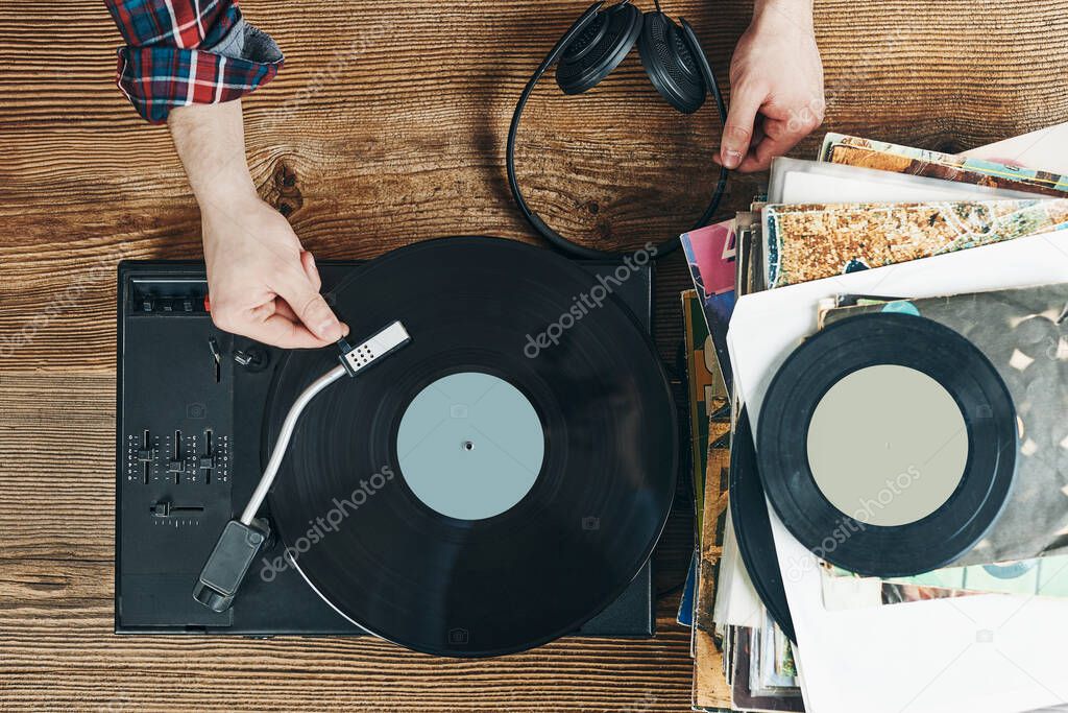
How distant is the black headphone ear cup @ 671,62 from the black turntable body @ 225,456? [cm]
43.9
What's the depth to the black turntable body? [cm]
71.7
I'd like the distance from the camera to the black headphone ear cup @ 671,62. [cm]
70.0
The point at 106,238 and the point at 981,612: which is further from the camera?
point at 106,238
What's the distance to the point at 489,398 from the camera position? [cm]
70.9
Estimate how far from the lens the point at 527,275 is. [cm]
69.6
